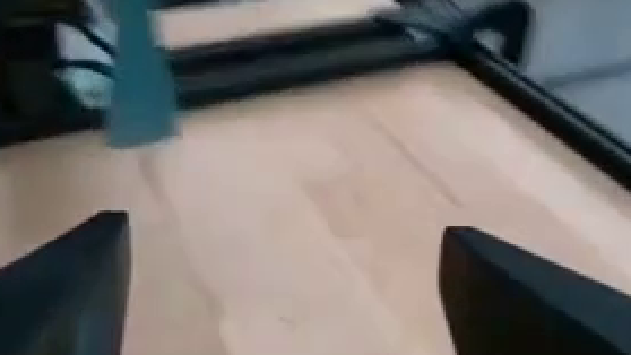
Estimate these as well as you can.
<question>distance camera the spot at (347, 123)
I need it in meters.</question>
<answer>0.571 meters</answer>
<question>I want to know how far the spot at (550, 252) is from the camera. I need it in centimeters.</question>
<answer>46.7 centimeters</answer>
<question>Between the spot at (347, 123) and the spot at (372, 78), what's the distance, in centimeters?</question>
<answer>7.7 centimeters</answer>
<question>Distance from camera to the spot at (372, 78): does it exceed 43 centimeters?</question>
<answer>yep</answer>
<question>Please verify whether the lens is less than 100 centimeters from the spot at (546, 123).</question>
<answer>yep</answer>
